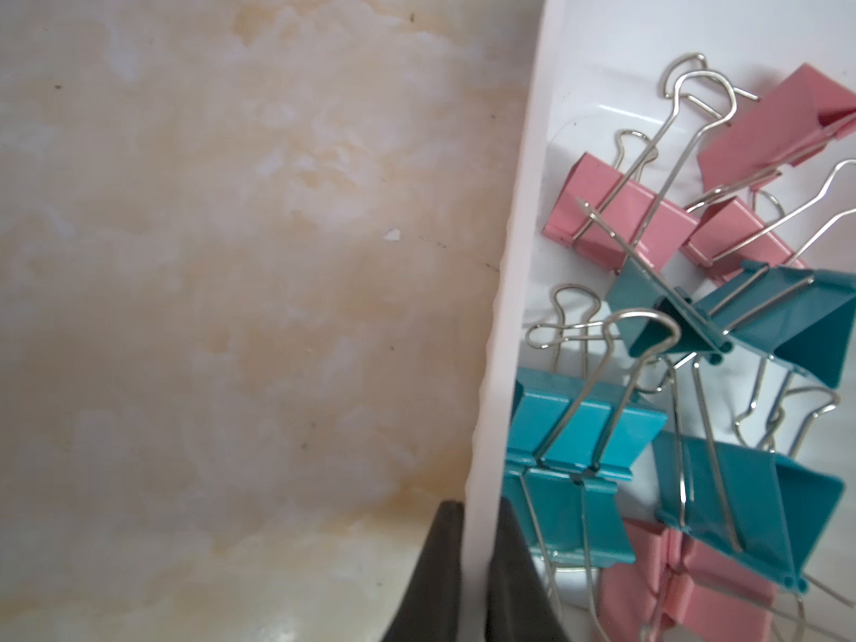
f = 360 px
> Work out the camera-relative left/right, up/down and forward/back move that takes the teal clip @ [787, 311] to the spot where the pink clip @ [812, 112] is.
Right by 1.8 cm, up by 6.5 cm, forward by 1.0 cm.
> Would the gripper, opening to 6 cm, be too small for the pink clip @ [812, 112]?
No.
